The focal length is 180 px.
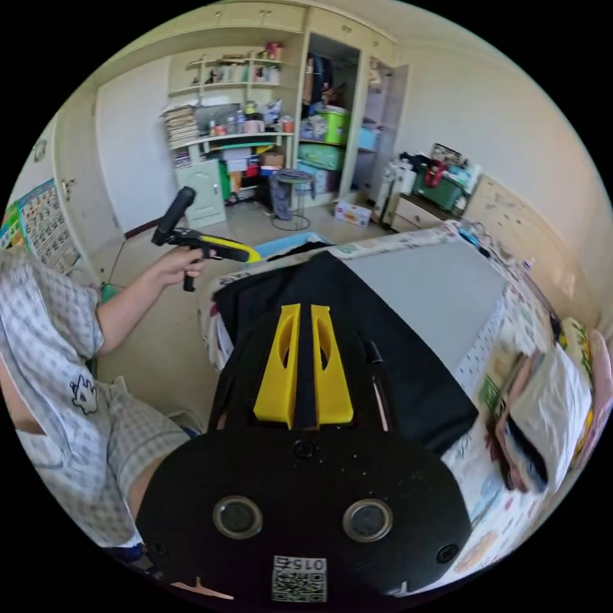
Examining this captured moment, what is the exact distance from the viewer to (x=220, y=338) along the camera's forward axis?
1.320 ft

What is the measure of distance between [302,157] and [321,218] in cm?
83.0

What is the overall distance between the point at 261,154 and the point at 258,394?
2582 millimetres

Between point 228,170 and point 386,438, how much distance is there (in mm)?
2509

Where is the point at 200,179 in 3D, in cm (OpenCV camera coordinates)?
(-110.5, -137.0, 135.9)

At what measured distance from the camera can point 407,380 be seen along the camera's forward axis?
1.137 ft

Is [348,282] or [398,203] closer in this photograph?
[348,282]

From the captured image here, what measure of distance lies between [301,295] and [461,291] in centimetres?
71.4

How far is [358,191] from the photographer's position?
8.236 feet

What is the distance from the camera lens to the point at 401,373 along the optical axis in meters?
0.357

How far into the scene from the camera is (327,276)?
0.513 meters

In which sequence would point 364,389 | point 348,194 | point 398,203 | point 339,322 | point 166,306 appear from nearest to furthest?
point 364,389 < point 339,322 < point 166,306 < point 398,203 < point 348,194

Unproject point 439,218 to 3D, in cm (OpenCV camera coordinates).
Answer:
(126.4, -90.0, 132.0)

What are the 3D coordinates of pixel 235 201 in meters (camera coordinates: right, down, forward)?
(-1.033, -1.598, 2.198)

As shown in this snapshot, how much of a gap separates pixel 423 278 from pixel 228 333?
0.708 metres

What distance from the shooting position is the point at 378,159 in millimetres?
2017

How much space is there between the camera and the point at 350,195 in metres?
2.411

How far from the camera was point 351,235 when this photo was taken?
185.5cm

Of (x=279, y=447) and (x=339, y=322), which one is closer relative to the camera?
(x=279, y=447)

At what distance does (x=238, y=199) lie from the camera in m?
2.207

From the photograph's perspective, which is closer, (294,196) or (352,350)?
(352,350)

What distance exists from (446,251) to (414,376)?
36.10 inches

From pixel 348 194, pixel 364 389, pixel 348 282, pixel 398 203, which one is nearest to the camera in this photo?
pixel 364 389
